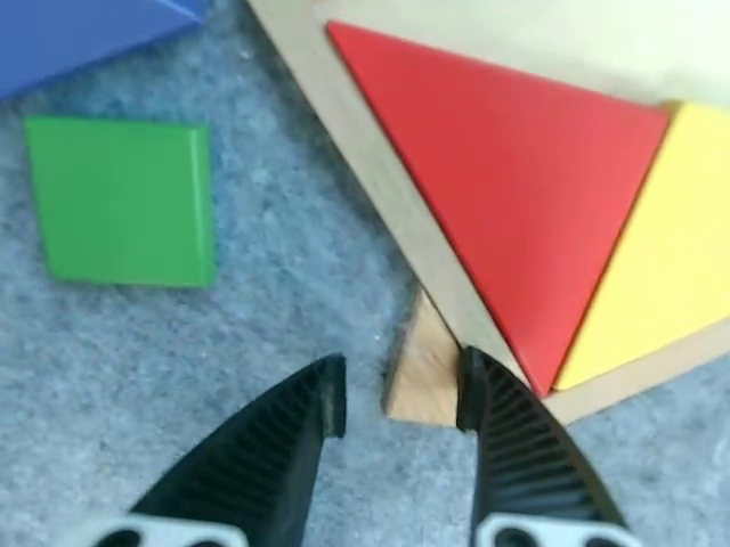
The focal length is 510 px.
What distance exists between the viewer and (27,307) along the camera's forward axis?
0.108 m

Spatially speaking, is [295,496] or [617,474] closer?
[295,496]

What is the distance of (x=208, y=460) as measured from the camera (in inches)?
3.45

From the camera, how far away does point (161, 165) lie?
3.61 inches

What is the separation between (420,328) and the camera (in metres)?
0.110

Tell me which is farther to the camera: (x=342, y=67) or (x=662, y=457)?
(x=662, y=457)

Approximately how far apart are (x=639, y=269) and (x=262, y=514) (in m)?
0.084

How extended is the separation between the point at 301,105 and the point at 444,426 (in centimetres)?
7.8

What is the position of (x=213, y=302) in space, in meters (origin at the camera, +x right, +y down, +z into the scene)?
(-0.034, 0.006, 0.107)

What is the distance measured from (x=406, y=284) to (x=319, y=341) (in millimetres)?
23

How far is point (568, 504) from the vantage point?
0.263 feet

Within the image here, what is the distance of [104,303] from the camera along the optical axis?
108 millimetres

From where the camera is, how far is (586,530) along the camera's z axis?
0.237ft

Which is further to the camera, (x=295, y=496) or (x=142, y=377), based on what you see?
(x=142, y=377)

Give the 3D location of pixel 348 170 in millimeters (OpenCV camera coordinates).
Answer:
(-5, -19, 95)

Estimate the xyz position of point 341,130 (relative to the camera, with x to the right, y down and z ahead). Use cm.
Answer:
(-0.7, -2.6, 9.2)

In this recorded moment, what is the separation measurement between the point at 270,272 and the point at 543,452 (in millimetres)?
61

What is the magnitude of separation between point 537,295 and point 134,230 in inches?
3.20

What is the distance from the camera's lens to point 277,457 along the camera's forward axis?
0.090m

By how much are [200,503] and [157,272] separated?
0.045 metres

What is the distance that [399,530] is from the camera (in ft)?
0.439
